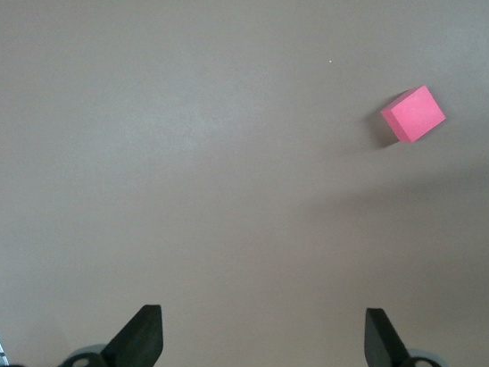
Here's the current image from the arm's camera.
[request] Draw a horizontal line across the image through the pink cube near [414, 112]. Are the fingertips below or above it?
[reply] below
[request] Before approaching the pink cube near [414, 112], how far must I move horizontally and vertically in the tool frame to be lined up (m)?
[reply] 0.197 metres right, then 0.154 metres up
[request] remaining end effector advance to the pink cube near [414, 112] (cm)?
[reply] 35.1 centimetres
